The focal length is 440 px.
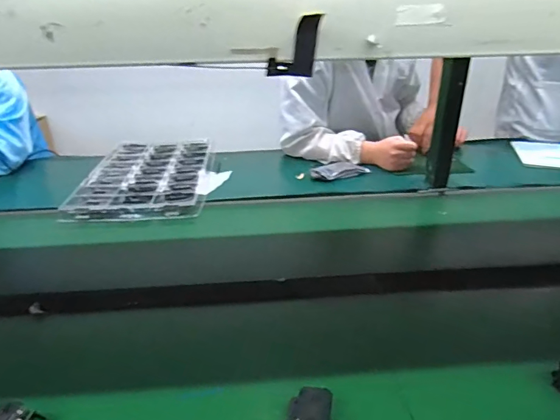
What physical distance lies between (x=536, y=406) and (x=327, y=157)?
79.9 centimetres

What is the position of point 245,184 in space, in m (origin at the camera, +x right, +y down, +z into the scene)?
(-0.090, -0.066, 1.121)

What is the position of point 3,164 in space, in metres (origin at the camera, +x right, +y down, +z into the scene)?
(-0.749, -0.125, 1.178)

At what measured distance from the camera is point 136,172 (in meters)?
1.164

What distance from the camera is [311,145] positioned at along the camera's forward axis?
1235mm

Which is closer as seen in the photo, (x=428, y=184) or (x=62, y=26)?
(x=62, y=26)

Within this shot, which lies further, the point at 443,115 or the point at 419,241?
the point at 419,241

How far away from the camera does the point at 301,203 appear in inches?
41.35

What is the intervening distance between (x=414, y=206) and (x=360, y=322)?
16.08 inches

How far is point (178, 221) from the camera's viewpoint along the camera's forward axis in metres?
0.956

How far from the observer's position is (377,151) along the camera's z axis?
1.175 meters

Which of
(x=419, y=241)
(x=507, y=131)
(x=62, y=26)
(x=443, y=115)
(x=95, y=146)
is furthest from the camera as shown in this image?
(x=95, y=146)

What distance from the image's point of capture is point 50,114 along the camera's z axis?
249.2cm

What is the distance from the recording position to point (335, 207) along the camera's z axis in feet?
3.433

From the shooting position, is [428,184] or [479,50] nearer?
[479,50]

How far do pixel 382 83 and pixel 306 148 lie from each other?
0.330m

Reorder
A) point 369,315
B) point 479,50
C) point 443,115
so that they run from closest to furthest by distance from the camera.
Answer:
point 479,50, point 369,315, point 443,115

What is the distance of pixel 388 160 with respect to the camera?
3.826 feet

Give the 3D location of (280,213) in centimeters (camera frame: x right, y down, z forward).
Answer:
(0.1, 0.8, 101.2)

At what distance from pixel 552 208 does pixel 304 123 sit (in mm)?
628

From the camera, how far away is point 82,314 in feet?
2.308

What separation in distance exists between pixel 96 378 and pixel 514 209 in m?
0.916

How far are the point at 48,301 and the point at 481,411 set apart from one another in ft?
2.118
